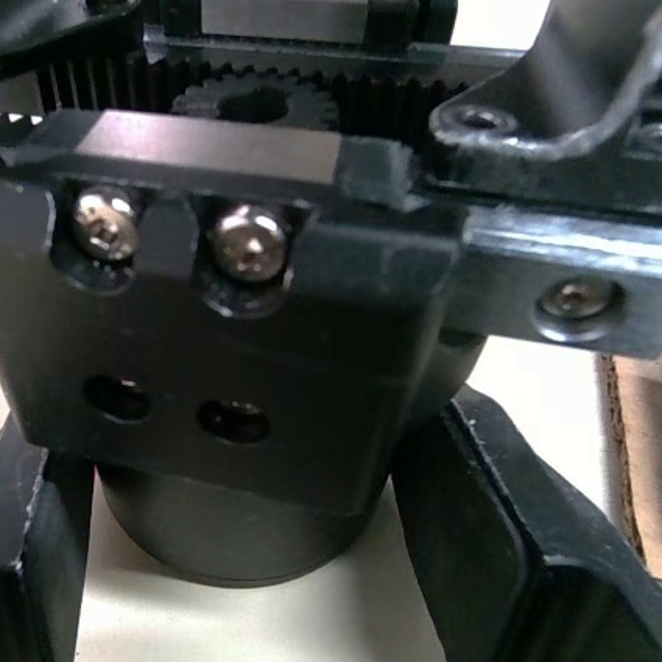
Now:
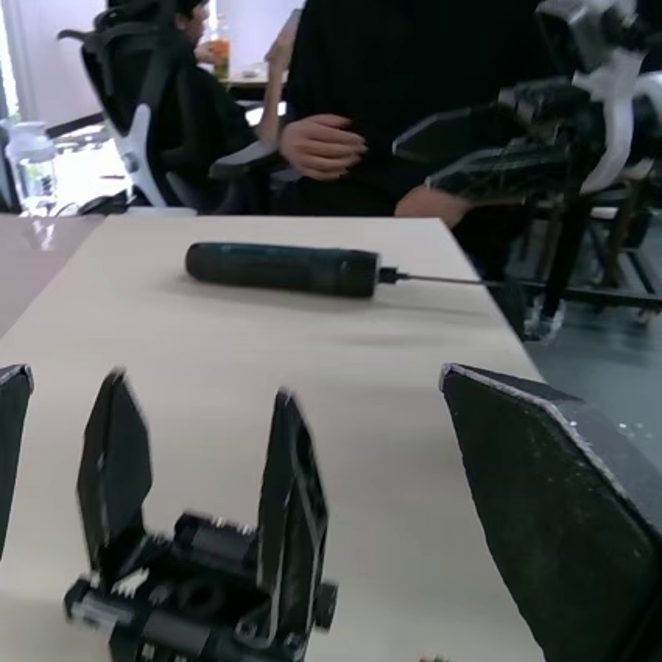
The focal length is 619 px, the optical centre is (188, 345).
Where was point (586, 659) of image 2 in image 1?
on the gripper
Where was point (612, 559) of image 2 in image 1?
on the gripper
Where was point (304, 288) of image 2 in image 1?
out of view
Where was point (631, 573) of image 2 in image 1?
on the gripper
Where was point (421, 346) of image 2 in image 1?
out of view
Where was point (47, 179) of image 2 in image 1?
out of view
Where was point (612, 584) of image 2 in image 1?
on the gripper
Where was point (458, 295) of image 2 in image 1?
out of view
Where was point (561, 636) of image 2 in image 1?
on the gripper
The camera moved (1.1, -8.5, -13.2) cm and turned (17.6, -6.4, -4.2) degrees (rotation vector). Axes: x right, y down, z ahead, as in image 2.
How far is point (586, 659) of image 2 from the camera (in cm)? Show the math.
Match in image 1: it moves with the camera, so can't triangulate
Depth ≈ 6.8 cm
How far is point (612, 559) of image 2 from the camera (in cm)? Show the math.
Match in image 1: it moves with the camera, so can't triangulate
Depth ≈ 6.4 cm
